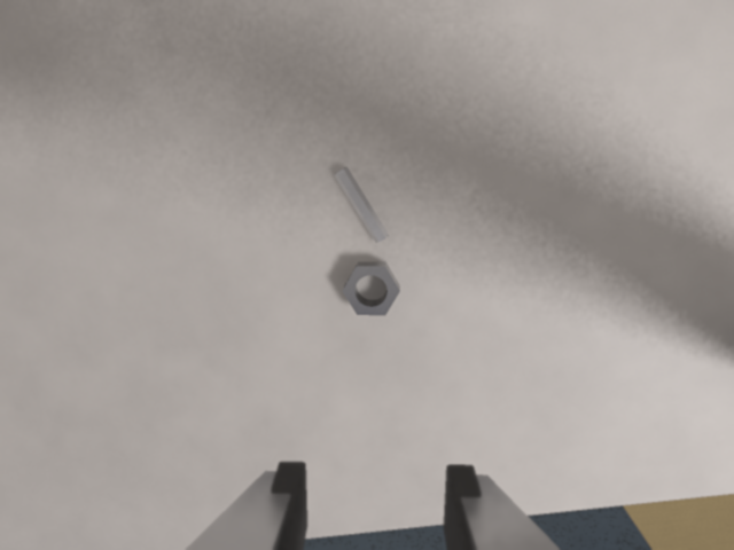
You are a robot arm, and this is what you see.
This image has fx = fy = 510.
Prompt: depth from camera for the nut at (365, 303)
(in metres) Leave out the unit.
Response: 0.330

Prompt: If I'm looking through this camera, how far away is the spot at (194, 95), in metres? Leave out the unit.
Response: 0.318

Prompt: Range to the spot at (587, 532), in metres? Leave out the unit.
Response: 0.765

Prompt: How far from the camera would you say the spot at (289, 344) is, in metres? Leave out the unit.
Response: 0.351

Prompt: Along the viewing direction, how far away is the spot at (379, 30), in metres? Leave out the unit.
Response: 0.304

